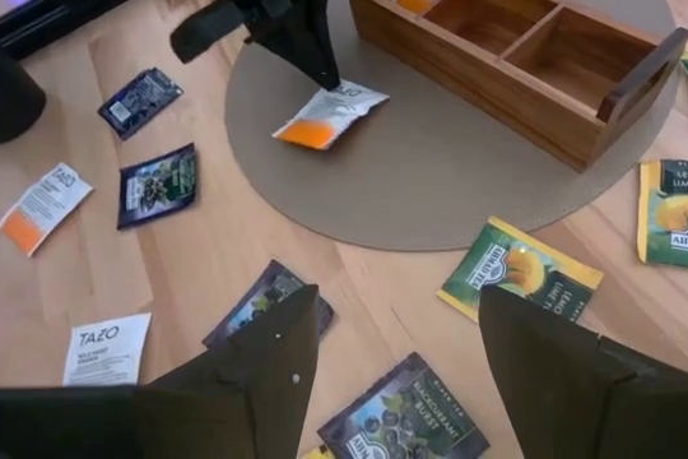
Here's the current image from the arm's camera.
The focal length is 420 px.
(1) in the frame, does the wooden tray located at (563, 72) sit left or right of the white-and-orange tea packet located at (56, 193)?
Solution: right
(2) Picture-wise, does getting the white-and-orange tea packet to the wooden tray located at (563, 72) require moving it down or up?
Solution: up
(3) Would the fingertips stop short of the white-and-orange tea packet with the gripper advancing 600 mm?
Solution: No
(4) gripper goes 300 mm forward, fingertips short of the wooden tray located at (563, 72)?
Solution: No
